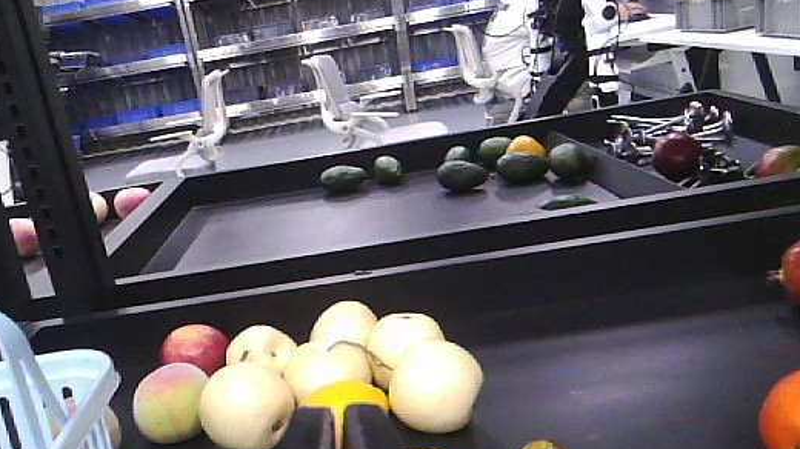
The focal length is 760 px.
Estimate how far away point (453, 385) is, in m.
0.644
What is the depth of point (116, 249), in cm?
120.8
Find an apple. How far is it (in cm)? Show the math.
Location: (248, 402)
Edges: (225, 448), (265, 367)
Apparent span = sqrt((265 - 225)^2 + (448 - 367)^2) = 90 px
Physical span ≈ 7.9 cm
Depth = focal length * physical span / apparent span = 760 * 7.9 / 90 = 66.7 cm
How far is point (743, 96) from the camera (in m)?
1.513
